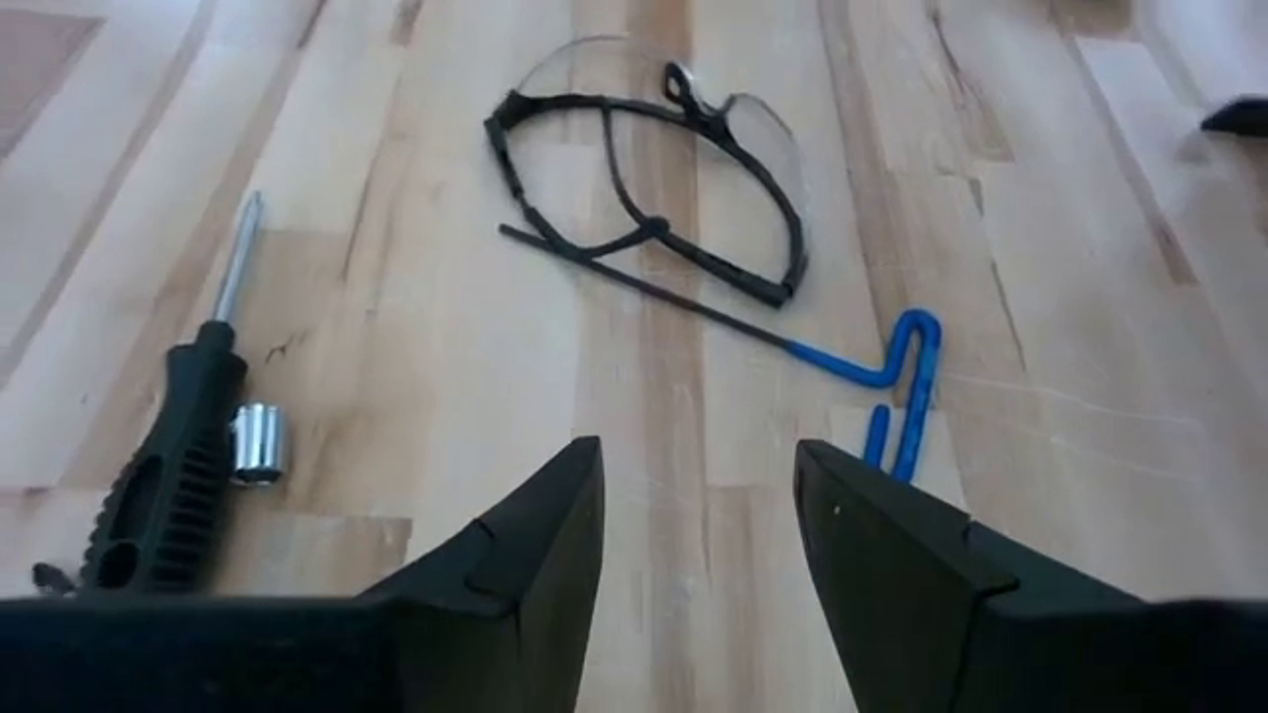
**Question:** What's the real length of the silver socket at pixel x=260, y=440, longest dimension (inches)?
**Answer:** 0.9 in, roughly.

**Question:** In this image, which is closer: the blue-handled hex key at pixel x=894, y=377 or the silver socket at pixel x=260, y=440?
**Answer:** Closer: the silver socket

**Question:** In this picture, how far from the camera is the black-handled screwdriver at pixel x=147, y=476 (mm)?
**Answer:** The depth is 170 mm.

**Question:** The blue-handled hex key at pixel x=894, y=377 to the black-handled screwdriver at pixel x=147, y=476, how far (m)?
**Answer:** The distance is about 0.234 m.

